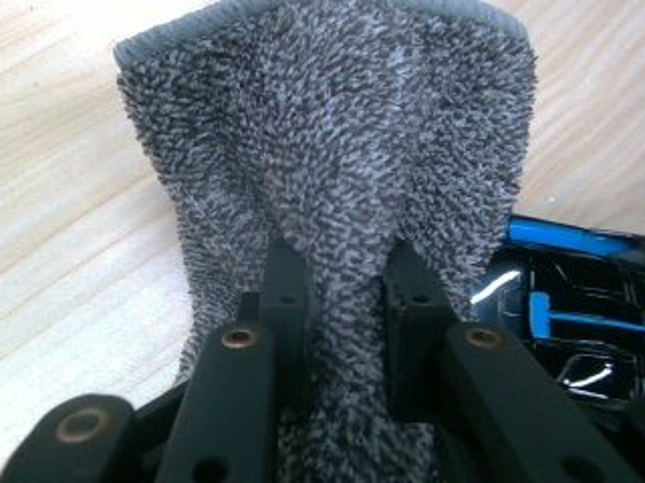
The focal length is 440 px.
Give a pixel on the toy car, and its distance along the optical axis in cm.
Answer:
(593, 302), 11.3 cm

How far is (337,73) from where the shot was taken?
8.7 centimetres

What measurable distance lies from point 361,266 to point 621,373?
0.250ft

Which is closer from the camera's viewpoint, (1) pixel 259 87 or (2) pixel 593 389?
(1) pixel 259 87

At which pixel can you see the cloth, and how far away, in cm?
(331, 129), 8.6 cm

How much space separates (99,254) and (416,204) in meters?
0.10

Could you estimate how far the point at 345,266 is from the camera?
0.08m

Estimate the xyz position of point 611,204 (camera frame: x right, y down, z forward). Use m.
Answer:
(0.106, -0.014, 0.167)

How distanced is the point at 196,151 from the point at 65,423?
59mm

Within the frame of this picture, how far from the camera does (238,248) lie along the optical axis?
95 millimetres

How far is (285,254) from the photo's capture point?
8.8cm

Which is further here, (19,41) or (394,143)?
(19,41)

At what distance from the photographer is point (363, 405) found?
0.08 meters

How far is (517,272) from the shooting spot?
11.2 cm

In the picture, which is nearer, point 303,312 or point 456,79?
point 303,312

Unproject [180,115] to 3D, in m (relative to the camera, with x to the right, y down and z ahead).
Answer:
(-0.031, -0.027, 0.092)

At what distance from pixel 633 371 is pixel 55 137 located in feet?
0.59

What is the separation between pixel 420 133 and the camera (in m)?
0.10

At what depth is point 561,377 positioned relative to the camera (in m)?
0.11
